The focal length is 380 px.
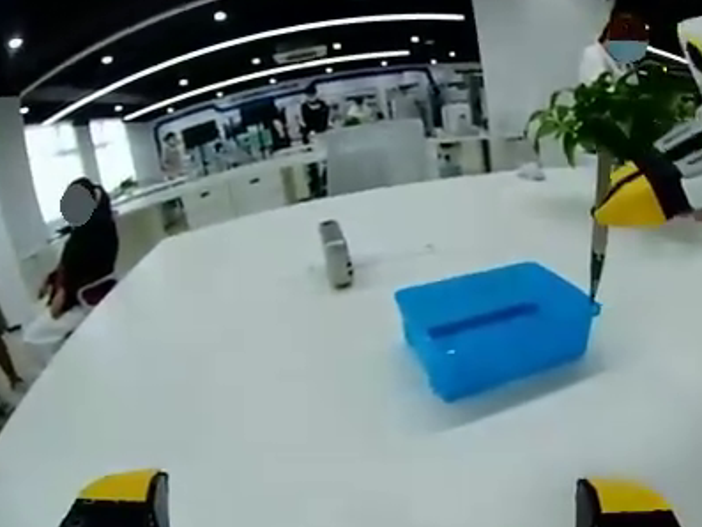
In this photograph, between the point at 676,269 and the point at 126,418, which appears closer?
the point at 126,418

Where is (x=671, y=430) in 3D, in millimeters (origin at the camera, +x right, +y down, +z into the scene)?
(246, 123, 187)

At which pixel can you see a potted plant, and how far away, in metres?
[612,112], 0.529 metres

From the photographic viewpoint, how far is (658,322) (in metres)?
0.308

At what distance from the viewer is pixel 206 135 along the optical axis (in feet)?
16.037

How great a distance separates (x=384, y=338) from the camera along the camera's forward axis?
390mm

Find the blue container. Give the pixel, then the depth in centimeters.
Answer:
(497, 326), 36.7 centimeters

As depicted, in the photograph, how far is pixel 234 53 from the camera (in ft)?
15.079

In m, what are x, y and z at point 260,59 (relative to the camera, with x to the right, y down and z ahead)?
(-1.368, -3.049, 4.851)

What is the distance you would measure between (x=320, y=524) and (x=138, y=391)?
28.3 cm

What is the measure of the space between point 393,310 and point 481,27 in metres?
3.939

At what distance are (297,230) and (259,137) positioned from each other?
4.626 metres

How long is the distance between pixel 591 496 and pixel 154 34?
477.6cm

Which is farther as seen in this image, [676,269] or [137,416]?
[676,269]

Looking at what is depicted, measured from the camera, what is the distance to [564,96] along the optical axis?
25.68 inches

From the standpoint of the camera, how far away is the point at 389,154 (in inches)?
66.78

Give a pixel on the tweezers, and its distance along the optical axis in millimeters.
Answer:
[598, 255], 220 millimeters

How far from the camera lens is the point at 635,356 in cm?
27.4

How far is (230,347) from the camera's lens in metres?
0.426
